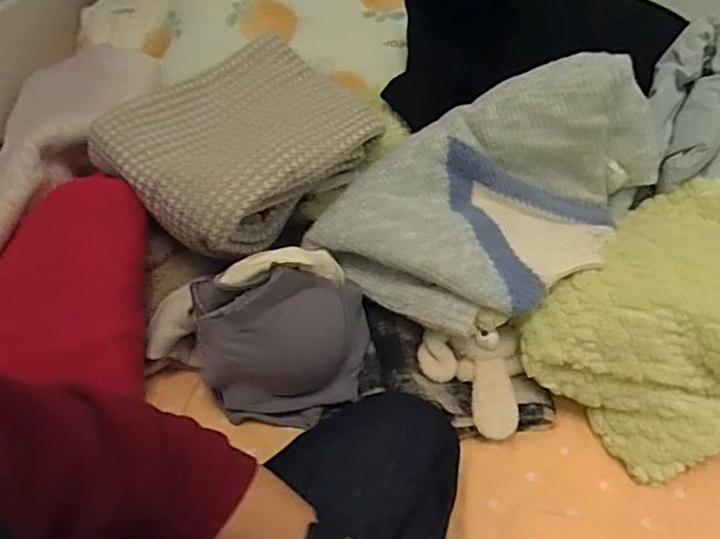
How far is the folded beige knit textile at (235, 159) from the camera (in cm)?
73.8
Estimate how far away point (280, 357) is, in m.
0.64
